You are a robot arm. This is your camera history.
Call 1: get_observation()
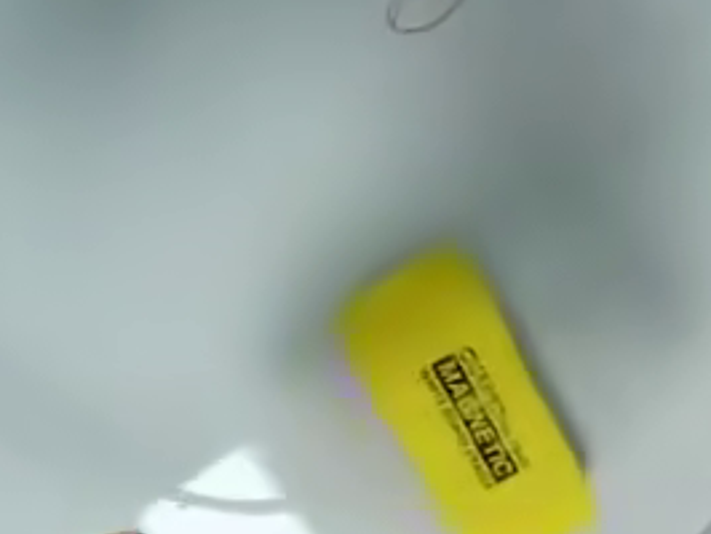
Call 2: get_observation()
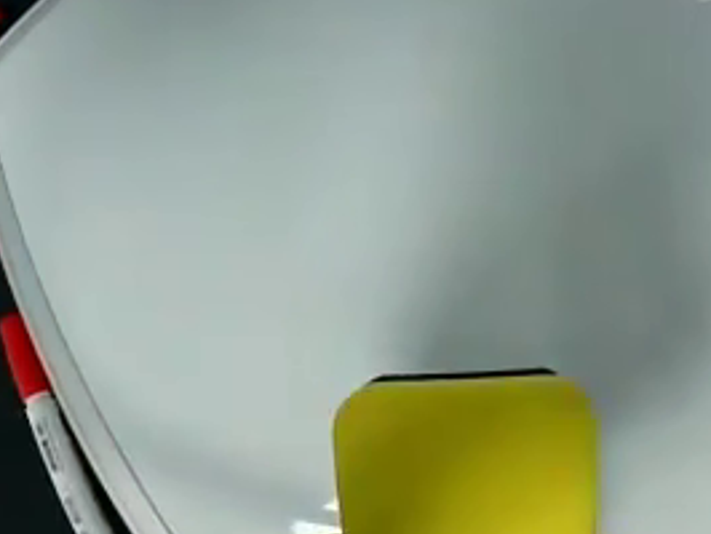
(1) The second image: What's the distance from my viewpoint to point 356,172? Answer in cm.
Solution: About 18.7 centimetres from the camera.
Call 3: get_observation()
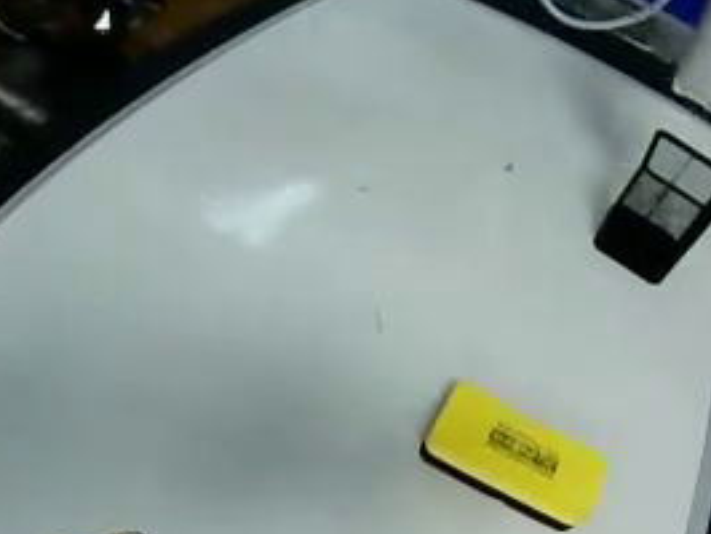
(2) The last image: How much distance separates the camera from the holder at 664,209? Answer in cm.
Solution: Depth: 39.6 centimetres.
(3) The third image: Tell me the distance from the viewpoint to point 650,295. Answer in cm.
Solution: It's about 43.2 centimetres away.
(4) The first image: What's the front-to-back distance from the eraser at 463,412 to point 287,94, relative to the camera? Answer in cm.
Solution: 4.3 centimetres, approximately.
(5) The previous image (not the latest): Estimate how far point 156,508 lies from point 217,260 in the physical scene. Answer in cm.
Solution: Looks like 9.6 centimetres.
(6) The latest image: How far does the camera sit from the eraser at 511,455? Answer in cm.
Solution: Maybe 30.4 centimetres.
